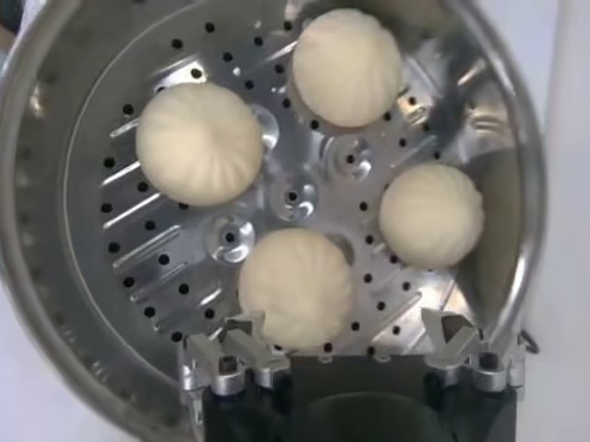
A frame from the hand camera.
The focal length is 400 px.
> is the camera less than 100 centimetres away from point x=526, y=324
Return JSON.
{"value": true}
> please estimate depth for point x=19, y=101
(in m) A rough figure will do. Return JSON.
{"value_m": 0.19}
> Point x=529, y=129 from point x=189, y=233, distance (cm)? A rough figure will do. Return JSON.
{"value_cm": 22}
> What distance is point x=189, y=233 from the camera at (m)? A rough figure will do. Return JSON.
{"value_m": 0.26}
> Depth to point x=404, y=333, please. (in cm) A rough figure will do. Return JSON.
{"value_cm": 29}
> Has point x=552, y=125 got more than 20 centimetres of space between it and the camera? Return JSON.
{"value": true}
